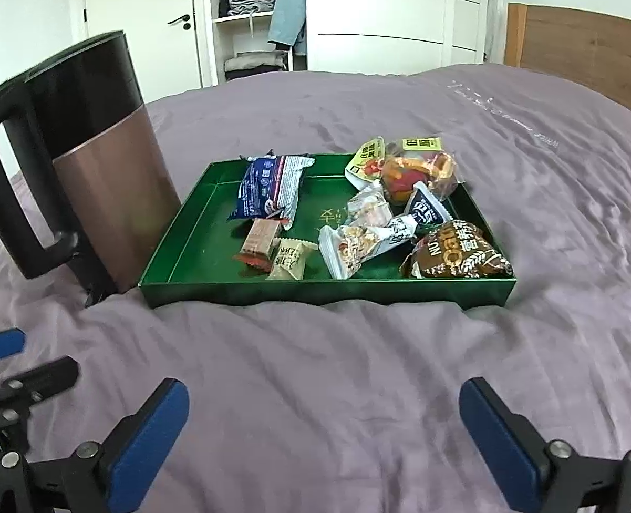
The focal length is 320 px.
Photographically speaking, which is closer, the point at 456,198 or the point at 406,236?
the point at 406,236

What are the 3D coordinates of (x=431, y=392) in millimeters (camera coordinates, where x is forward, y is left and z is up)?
(171, -69, -80)

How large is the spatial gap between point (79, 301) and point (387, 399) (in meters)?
0.28

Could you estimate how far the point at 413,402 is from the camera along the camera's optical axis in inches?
6.63

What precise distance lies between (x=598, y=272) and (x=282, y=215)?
331 millimetres

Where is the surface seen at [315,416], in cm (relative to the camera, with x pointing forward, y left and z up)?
(16.6, 0.0, -8.9)

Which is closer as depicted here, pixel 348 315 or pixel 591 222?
pixel 348 315

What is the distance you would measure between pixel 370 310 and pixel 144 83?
7.721 ft

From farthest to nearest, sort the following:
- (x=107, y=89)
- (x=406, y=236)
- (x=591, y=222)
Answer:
(x=591, y=222), (x=406, y=236), (x=107, y=89)

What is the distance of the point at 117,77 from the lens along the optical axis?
0.637ft

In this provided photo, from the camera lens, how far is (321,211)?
1.137ft

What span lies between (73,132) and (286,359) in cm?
22.9

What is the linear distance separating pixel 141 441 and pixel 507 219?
0.35m

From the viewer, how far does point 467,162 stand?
0.39 meters

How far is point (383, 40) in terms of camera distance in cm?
130.4

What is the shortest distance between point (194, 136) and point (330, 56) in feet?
3.75

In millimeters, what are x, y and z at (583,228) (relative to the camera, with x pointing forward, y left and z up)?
(293, -324, 43)

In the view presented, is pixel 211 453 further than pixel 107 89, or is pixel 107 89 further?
pixel 107 89

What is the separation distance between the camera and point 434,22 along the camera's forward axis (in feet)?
4.05

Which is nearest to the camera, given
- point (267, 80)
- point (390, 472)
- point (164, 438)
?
point (164, 438)

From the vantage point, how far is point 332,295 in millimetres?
231

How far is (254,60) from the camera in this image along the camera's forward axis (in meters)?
1.48

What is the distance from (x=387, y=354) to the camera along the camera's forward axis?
0.638 feet
